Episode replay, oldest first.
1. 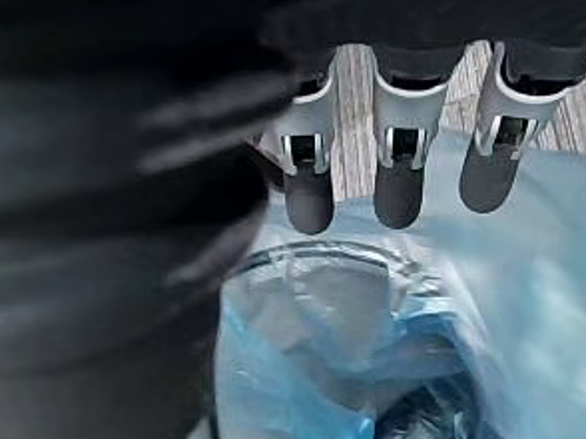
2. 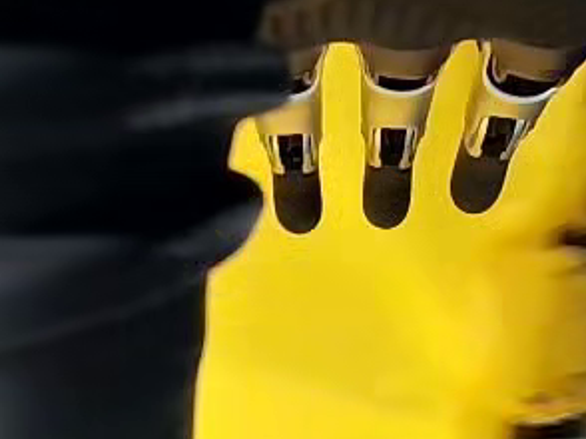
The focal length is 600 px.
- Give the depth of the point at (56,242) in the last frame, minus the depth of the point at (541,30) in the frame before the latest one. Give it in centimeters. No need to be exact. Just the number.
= -3
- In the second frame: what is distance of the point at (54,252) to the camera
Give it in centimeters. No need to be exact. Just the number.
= 5
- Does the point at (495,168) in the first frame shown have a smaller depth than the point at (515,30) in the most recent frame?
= No.
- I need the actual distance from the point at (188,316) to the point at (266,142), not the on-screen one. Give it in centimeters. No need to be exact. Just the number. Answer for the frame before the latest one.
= 8
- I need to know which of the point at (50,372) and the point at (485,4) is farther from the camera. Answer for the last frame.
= point at (485,4)
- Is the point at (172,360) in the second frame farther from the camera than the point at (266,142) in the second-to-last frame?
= No.
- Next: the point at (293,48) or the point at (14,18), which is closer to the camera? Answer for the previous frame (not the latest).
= point at (14,18)
